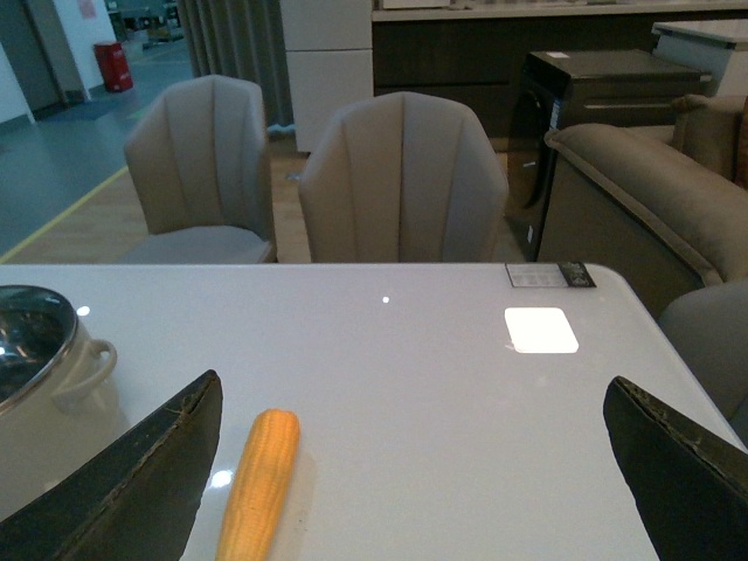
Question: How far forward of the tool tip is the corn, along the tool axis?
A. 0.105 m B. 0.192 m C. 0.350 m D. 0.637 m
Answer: B

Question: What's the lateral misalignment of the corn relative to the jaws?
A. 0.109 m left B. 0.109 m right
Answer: A

